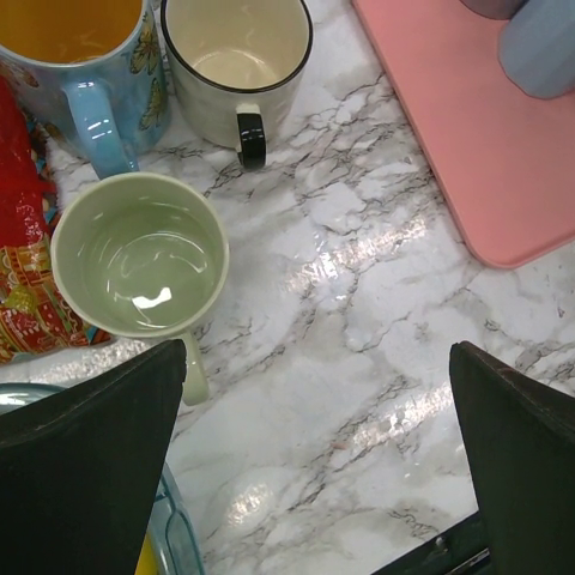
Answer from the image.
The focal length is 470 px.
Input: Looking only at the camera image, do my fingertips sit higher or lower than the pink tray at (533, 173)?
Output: lower
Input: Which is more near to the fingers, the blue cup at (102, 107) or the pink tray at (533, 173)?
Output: blue cup
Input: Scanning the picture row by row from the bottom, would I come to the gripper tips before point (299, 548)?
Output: no
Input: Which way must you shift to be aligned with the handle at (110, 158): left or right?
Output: left
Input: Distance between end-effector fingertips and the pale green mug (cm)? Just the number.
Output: 22.0
